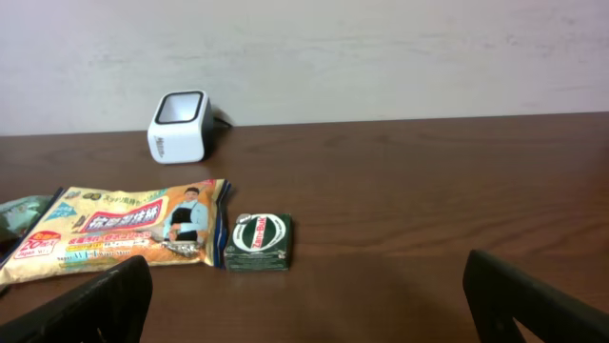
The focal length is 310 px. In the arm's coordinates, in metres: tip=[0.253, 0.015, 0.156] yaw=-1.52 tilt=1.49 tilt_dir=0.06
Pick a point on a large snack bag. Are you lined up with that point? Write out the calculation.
Large snack bag: at (120, 232)
Spot straight below the gripper: below the image
Gap right in the image ≈ -0.196 m
Gap up in the image ≈ 0.173 m
Image right, in the arm's axes = (cos(yaw), sin(yaw)) = (cos(-1.52), sin(-1.52)) = (0.051, -0.999)
Image up, in the arm's axes = (-sin(yaw), cos(yaw)) = (0.999, 0.051)
Move = gap right × image right + gap up × image up = -0.196 × (0.051, -0.999) + 0.173 × (0.999, 0.051) = (0.163, 0.205) m
Target = tip + move = (0.253, 0.015) + (0.163, 0.205) = (0.416, 0.220) m
Length of the move = √(0.163² + 0.205²) = 0.262 m
Lined up (within 0.02 m)? 0.262 ≥ 0.02, so no
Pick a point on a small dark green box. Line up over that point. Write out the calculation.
Small dark green box: at (257, 241)
Spot straight below the gripper: below the image
Gap right in the image ≈ -0.058 m
Gap up in the image ≈ 0.167 m
Image right, in the arm's axes = (cos(yaw), sin(yaw)) = (cos(-1.52), sin(-1.52)) = (0.051, -0.999)
Image up, in the arm's axes = (-sin(yaw), cos(yaw)) = (0.999, 0.051)
Move = gap right × image right + gap up × image up = -0.058 × (0.051, -0.999) + 0.167 × (0.999, 0.051) = (0.164, 0.066) m
Target = tip + move = (0.253, 0.015) + (0.164, 0.066) = (0.417, 0.081) m
Length of the move = √(0.164² + 0.066²) = 0.177 m
Already lined up (within 0.02 m)? 0.177 ≥ 0.02, so no
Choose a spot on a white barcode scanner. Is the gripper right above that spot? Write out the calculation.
White barcode scanner: at (178, 126)
Spot straight below the gripper: below the image
Gap right in the image ≈ -0.204 m
Gap up in the image ≈ 0.385 m
Image right, in the arm's axes = (cos(yaw), sin(yaw)) = (cos(-1.52), sin(-1.52)) = (0.051, -0.999)
Image up, in the arm's axes = (-sin(yaw), cos(yaw)) = (0.999, 0.051)
Move = gap right × image right + gap up × image up = -0.204 × (0.051, -0.999) + 0.385 × (0.999, 0.051) = (0.374, 0.223) m
Target = tip + move = (0.253, 0.015) + (0.374, 0.223) = (0.627, 0.238) m
Length of the move = √(0.374² + 0.223²) = 0.435 m
Lined up (within 0.02 m)? 0.435 ≥ 0.02, so no
